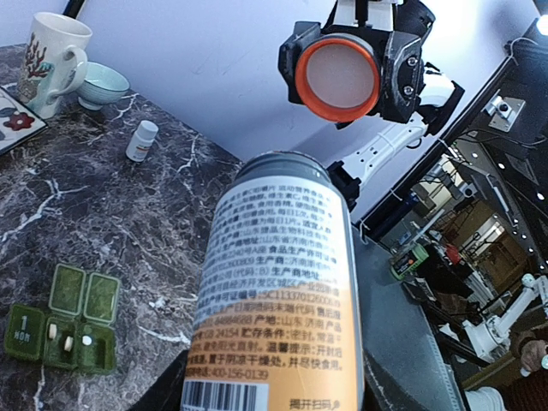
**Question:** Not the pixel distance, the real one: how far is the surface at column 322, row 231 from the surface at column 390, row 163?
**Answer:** About 761 millimetres, straight-line.

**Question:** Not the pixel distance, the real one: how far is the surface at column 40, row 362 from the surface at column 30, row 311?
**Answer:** About 41 millimetres, straight-line.

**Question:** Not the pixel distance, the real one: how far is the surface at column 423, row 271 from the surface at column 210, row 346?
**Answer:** About 3548 millimetres, straight-line.

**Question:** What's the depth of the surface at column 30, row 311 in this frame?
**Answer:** It's 158 millimetres away.

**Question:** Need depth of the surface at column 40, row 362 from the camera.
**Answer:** Approximately 154 millimetres.

